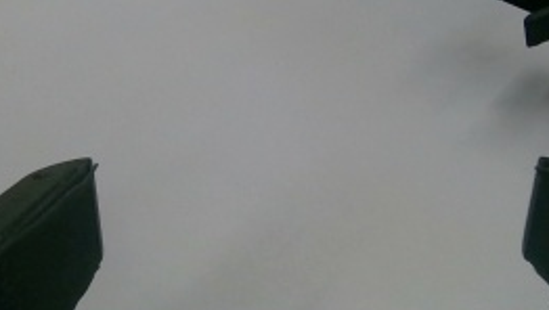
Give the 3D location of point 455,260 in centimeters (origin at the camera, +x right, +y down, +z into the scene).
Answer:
(9.4, 5.5, 23.8)

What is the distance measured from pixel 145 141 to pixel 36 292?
0.20 meters

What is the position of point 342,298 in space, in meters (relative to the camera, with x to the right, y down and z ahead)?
(0.032, 0.067, 0.213)

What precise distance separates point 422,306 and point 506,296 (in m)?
0.05

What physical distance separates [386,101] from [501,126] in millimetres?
84

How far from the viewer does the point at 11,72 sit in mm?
295

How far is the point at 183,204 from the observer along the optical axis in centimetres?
23.9

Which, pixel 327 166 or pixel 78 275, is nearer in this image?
pixel 78 275

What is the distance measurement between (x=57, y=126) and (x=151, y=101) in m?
0.06

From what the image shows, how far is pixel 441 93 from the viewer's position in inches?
13.74

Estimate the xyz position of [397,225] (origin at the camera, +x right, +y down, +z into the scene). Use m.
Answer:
(0.067, 0.038, 0.250)

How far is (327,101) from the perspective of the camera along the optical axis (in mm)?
320

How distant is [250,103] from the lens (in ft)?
1.00

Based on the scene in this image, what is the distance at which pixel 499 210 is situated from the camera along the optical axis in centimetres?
26.7

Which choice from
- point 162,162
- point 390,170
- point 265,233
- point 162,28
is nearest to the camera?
point 265,233

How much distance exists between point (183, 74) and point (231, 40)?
6.1 centimetres

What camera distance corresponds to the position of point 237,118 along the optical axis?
0.965 ft

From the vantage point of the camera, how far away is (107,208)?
230mm

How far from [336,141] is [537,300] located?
0.14 m

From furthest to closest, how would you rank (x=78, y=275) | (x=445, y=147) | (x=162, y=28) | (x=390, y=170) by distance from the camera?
(x=162, y=28) > (x=445, y=147) > (x=390, y=170) > (x=78, y=275)

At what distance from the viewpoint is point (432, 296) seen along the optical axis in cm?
22.1

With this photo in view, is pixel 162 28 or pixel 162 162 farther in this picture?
pixel 162 28

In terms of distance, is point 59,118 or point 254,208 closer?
point 254,208
